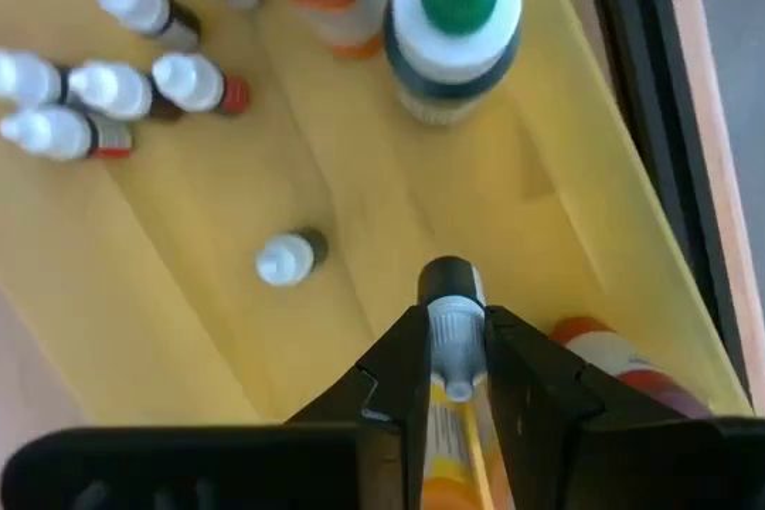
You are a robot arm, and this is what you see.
Toward the small white-capped bottle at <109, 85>, does the white cap at <286, 255> need to move up or down in the image?
[a] up
[b] down
=> a
Across the image, toward the small white-capped bottle, which way does the white cap at <286, 255> need to go? Left or right?
[a] right
[b] left
=> b
Is the small white-capped bottle less than 0.03 metres wide from edge to edge?
[a] Yes
[b] No
=> a
Hey, can you tell me if the white cap at <286, 255> is narrower than 0.008 metres?
[a] Yes
[b] No
=> b
